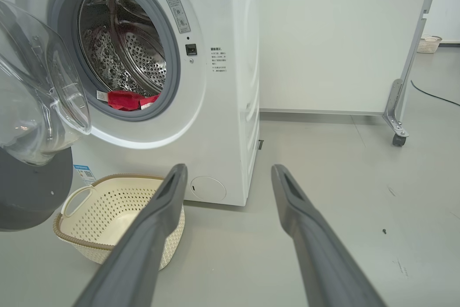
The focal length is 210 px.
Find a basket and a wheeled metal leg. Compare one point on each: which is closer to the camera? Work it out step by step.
Basket: at (92, 228), depth: about 61.8 cm
Wheeled metal leg: at (389, 115), depth: about 96.9 cm
Comparison: 61.8 < 96.9
Closer: basket
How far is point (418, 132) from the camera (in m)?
0.93
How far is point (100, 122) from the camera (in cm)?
61.2
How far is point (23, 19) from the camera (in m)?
0.33
